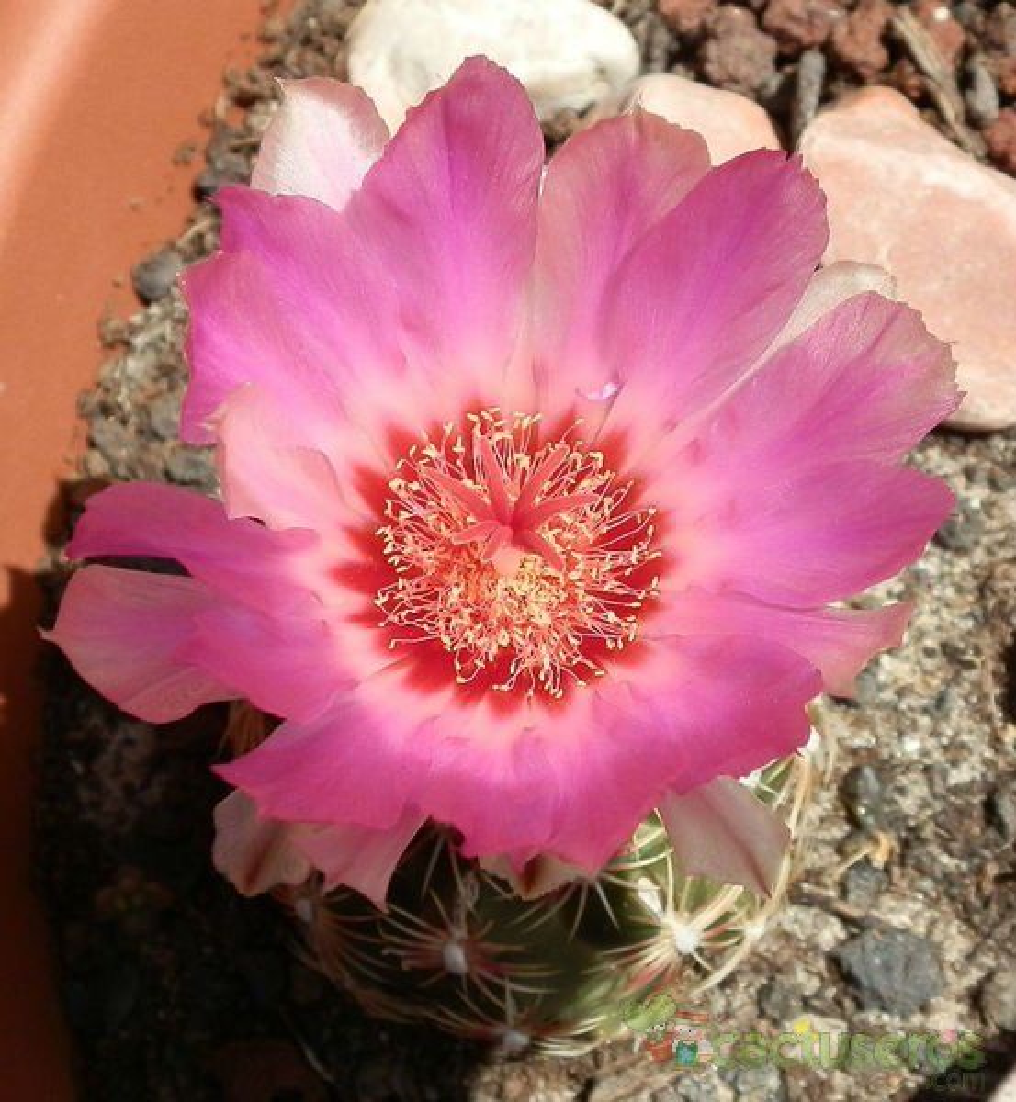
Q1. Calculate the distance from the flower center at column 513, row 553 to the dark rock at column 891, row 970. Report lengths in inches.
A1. About 2.7 inches apart.

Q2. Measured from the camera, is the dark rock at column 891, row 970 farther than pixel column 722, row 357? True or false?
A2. True

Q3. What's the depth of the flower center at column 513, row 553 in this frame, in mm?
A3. About 176 millimetres from the camera.

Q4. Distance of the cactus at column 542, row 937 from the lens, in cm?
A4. Close to 17.5 centimetres.

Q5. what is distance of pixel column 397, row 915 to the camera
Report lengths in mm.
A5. About 176 millimetres.

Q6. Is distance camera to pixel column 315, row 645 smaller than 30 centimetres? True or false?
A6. True

